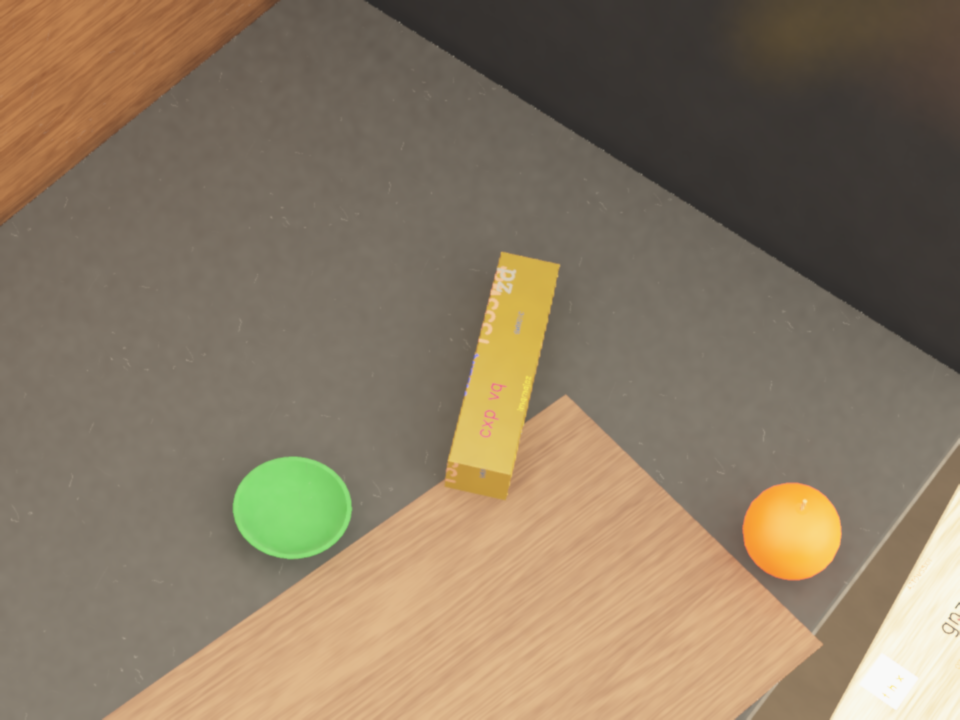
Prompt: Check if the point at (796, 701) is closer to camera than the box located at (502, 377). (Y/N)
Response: N

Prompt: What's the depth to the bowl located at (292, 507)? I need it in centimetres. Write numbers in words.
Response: one hundred thirty-nine centimetres

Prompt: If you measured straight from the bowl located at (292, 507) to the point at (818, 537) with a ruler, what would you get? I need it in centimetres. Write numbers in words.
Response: thirty-six centimetres

